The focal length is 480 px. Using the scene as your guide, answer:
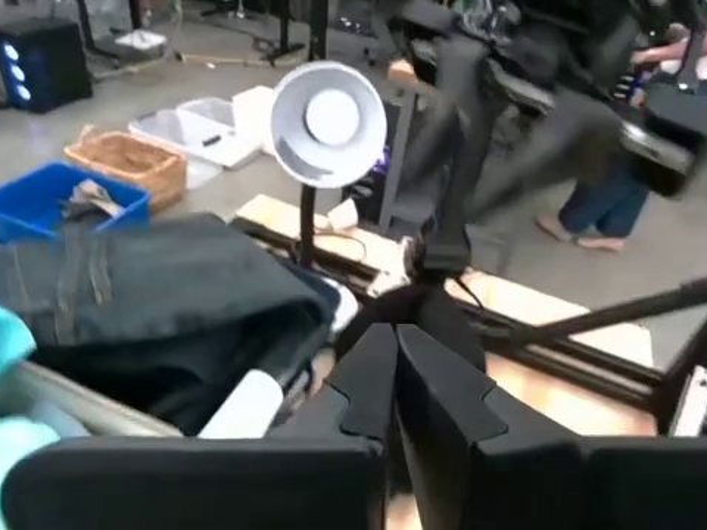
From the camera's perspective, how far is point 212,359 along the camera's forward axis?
45.7 centimetres

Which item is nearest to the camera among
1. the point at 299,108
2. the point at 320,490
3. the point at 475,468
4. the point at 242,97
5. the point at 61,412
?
the point at 320,490

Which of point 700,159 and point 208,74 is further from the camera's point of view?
point 208,74

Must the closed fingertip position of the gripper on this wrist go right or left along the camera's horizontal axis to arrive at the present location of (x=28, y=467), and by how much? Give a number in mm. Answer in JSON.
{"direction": "left", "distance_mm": 33}

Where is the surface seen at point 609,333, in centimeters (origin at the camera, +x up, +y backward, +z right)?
(-11.0, -76.5, 41.0)

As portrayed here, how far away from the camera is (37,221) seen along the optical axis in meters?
2.106

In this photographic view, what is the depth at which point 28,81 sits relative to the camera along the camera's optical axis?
2.918 m

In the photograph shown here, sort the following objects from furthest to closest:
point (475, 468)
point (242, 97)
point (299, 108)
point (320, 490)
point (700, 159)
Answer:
point (242, 97), point (299, 108), point (700, 159), point (475, 468), point (320, 490)

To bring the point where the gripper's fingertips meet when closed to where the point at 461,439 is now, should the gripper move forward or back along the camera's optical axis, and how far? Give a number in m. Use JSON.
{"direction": "back", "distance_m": 0.049}

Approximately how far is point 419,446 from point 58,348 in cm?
41.1

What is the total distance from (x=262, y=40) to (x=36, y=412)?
4821 mm

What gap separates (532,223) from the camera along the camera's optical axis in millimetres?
2743

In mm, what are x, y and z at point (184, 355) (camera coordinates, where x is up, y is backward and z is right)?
(-83, -435, -155)

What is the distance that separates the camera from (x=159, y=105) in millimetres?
3365

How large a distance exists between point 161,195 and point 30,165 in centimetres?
88.3

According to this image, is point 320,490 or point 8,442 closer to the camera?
point 320,490

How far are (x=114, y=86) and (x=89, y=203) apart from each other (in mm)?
1887

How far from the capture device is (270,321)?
0.501m

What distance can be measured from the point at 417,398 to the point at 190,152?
2672mm

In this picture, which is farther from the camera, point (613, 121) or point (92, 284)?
point (92, 284)

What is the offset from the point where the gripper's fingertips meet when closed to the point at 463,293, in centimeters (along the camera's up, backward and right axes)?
(-2.7, -68.1, 17.2)

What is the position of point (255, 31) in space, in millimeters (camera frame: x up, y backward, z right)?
(2348, -4777, -986)

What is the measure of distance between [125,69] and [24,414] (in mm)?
4092

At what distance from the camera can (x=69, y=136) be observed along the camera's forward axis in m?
2.853

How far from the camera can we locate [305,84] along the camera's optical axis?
51.8 centimetres

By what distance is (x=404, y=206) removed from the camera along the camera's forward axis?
7.209 feet

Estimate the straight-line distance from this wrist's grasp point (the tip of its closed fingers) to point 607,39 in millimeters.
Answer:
211
